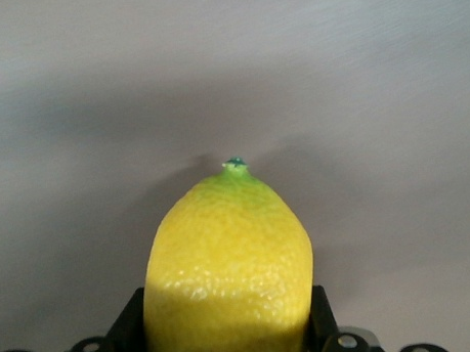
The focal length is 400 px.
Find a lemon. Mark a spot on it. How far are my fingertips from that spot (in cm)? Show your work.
Where the fingertips would meet: at (230, 301), depth ≈ 16.4 cm
Lemon: at (229, 278), depth ≈ 11.7 cm
Forward = object depth - fingertip depth = 11.7 - 16.4 = -4.7 cm
Right of the fingertips ≈ 0.3 cm
Down from the fingertips ≈ -2.4 cm
Total distance = √(forward² + right² + down²) = √((-4.7)² + 0.3² + (-2.4)²) = 5.3 cm
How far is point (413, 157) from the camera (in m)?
0.18
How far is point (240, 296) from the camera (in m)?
0.12
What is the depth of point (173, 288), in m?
0.12
